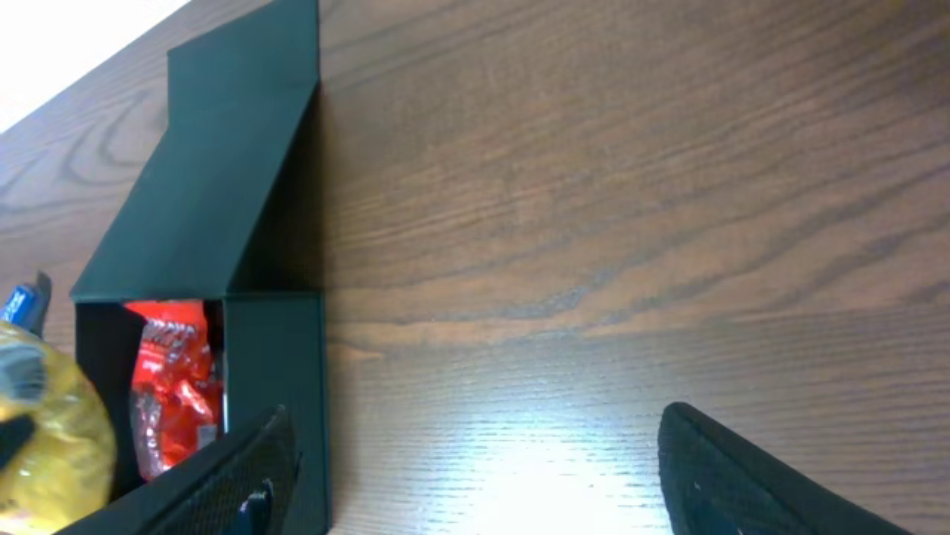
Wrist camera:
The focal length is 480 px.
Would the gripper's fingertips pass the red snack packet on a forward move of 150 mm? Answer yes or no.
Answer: No
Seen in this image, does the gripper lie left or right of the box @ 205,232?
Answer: Right
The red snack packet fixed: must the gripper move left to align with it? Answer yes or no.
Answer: Yes
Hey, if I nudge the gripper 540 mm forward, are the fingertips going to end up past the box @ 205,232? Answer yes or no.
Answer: Yes
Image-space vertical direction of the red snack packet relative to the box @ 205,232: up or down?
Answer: Down
